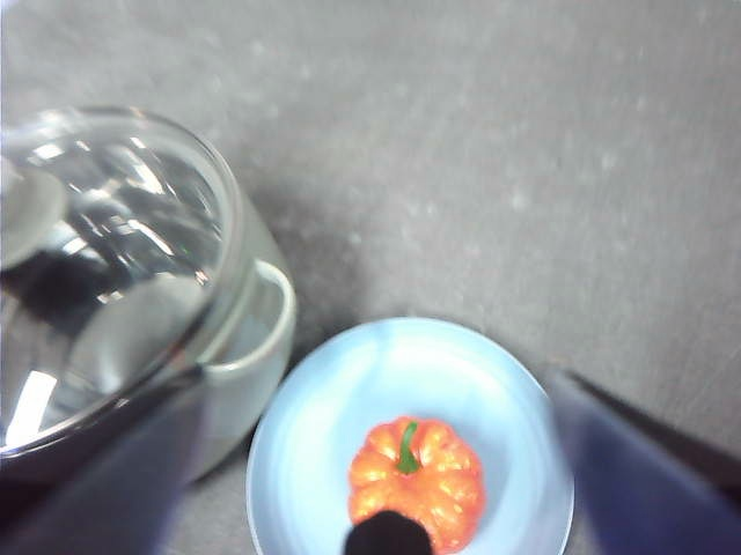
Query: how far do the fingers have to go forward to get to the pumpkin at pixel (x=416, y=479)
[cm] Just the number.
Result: 11.1
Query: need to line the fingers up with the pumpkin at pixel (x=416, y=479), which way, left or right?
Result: right
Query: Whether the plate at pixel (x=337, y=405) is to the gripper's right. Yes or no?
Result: No.
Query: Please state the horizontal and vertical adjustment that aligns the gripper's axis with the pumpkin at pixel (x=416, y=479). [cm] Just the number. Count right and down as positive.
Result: [2.0, 13.5]
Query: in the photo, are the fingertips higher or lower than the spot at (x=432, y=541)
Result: Higher.
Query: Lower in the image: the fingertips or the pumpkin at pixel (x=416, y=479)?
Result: The pumpkin at pixel (x=416, y=479).
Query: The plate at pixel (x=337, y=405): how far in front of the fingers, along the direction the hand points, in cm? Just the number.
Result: 19.5
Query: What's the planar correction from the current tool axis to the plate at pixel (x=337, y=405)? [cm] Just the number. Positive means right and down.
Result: [-2.9, 14.6]
